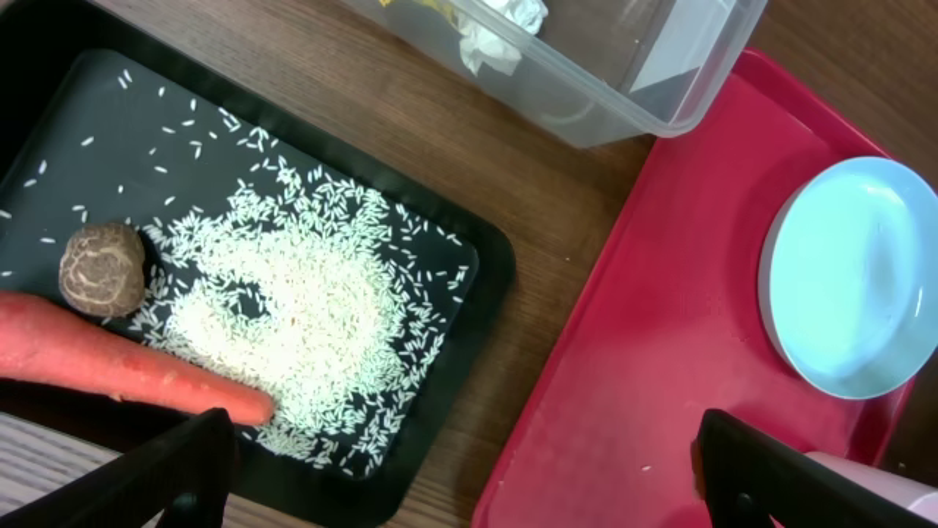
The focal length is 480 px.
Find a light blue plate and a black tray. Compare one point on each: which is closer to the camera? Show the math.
Light blue plate: pixel (847, 266), depth ~ 37.8 cm
Black tray: pixel (317, 496), depth ~ 28.0 cm
Compare the depths: 28.0 < 37.8
Closer: black tray
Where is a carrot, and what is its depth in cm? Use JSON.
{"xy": [60, 352], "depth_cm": 22.5}
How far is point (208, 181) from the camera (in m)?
0.266
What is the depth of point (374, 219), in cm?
28.9
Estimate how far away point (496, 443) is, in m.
0.317
